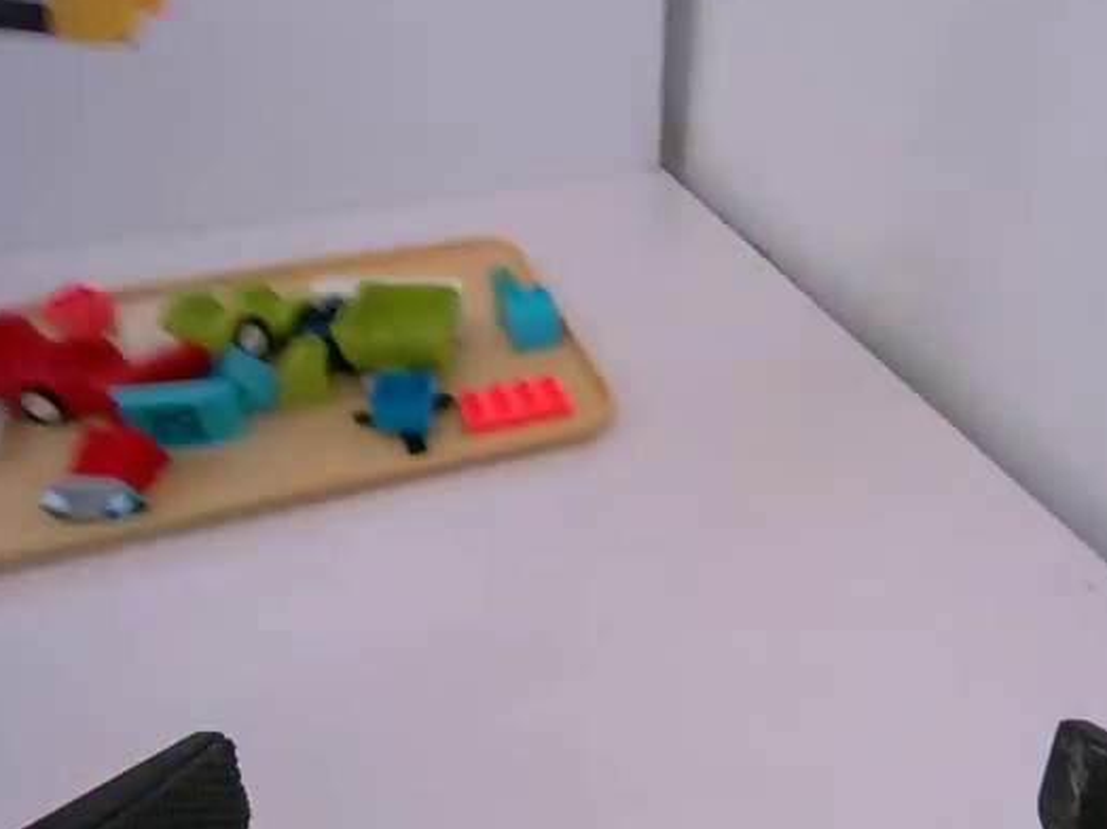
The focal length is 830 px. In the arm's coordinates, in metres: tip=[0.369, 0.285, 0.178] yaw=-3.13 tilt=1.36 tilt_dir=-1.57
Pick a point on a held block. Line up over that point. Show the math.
Held block: at (100, 1)
Where the gripper would land: below the image
Gap right in the image ≈ -0.177 m
Gap up in the image ≈ 0.256 m
Image right, in the arm's axes = (cos(yaw), sin(yaw)) = (cos(-3.13), sin(-3.13)) = (-1.000, -0.012)
Image up, in the arm's axes = (-sin(yaw), cos(yaw)) = (0.012, -1.000)
Move = gap right × image right + gap up × image up = -0.177 × (-1.000, -0.012) + 0.256 × (0.012, -1.000) = (0.180, -0.254) m
Goal = tip + move = (0.369, 0.285) + (0.180, -0.254) = (0.549, 0.031) m
Length of the move = √(0.180² + (-0.254)²) = 0.311 m
Lined up already (within 0.02 m)? 0.311 ≥ 0.02, so no
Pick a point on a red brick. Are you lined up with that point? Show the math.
Red brick: at (515, 402)
Where the gripper would land: below the image
Gap right in the image ≈ -0.065 m
Gap up in the image ≈ 0.363 m
Image right, in the arm's axes = (cos(yaw), sin(yaw)) = (cos(-3.13), sin(-3.13)) = (-1.000, -0.012)
Image up, in the arm's axes = (-sin(yaw), cos(yaw)) = (0.012, -1.000)
Move = gap right × image right + gap up × image up = -0.065 × (-1.000, -0.012) + 0.363 × (0.012, -1.000) = (0.069, -0.362) m
Goal = tip + move = (0.369, 0.285) + (0.069, -0.362) = (0.438, -0.077) m
Length of the move = √(0.069² + (-0.362)²) = 0.369 m
Lined up (within 0.02 m)? 0.369 ≥ 0.02, so no
